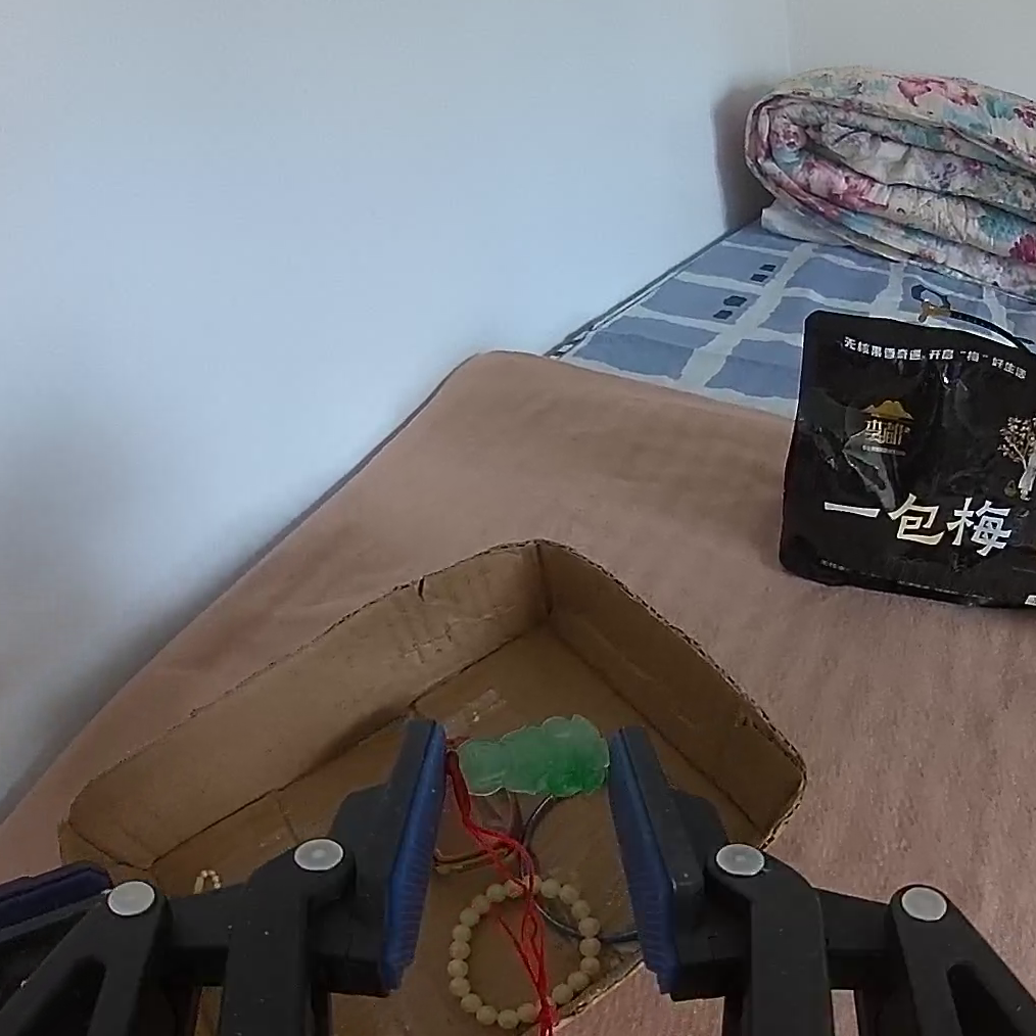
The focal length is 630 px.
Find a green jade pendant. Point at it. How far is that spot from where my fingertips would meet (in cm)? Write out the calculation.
Where the fingertips would meet: pixel (525, 747), depth ≈ 12.9 cm
Green jade pendant: pixel (535, 755), depth ≈ 12.2 cm
Ahead = object depth − fingertip depth = 12.2 − 12.9 = -0.7 cm
Right of the fingertips ≈ 0.2 cm
Down from the fingertips ≈ 0.0 cm
Total distance = √(ahead² + right² + down²) = √((-0.7)² + 0.2² + 0.0²) = 0.7 cm
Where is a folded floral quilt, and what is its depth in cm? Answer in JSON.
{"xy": [962, 182], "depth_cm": 60.6}
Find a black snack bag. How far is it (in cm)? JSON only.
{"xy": [974, 498], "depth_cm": 26.1}
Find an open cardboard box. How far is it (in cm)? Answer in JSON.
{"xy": [267, 683], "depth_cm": 24.8}
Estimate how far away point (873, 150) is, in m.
0.653
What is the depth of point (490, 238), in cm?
49.5
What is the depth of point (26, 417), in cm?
25.3
